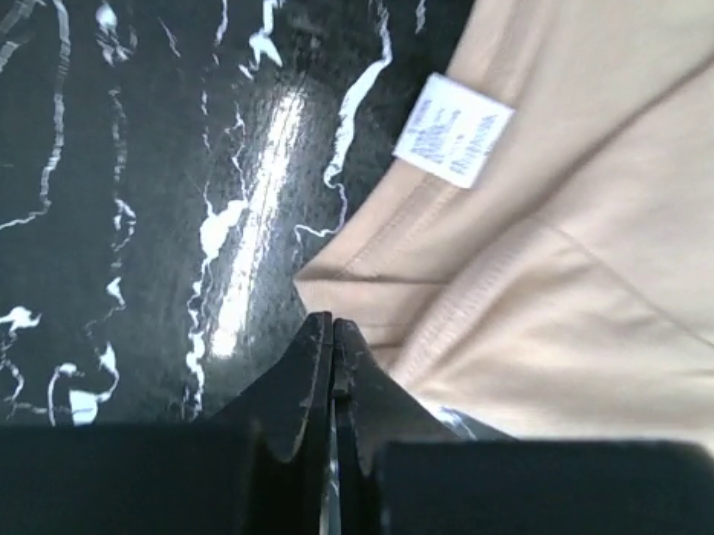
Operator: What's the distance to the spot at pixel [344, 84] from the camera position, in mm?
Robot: 209mm
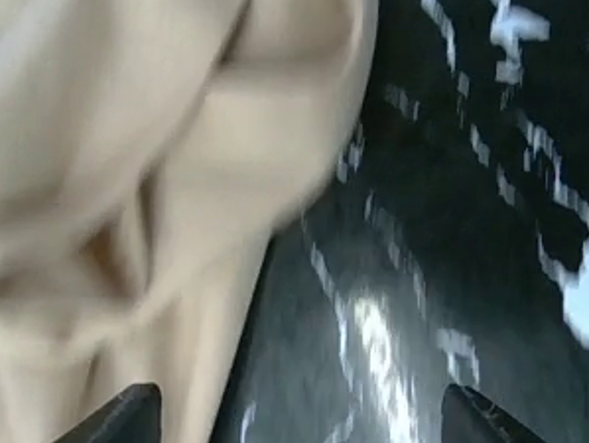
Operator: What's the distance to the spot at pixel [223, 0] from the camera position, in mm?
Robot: 204mm
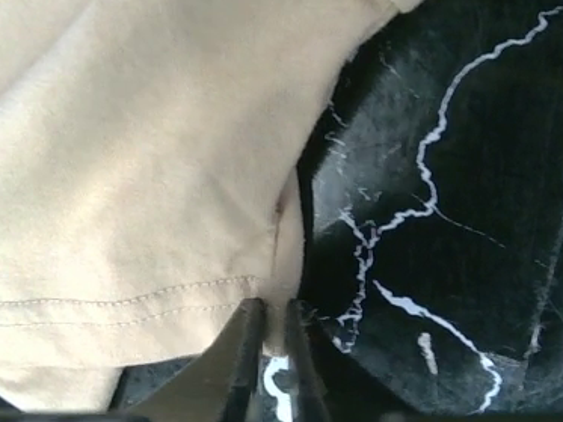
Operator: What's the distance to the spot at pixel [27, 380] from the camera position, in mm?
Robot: 176mm
